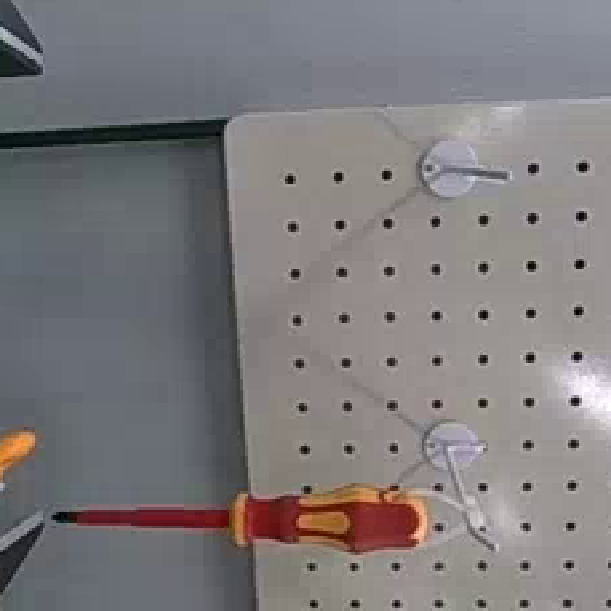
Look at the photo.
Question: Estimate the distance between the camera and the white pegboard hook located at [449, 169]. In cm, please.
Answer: ~34.1 centimeters.

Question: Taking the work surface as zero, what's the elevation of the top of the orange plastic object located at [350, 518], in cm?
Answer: ~12.5 centimeters.

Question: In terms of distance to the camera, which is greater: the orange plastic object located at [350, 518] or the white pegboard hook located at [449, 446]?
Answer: The white pegboard hook.

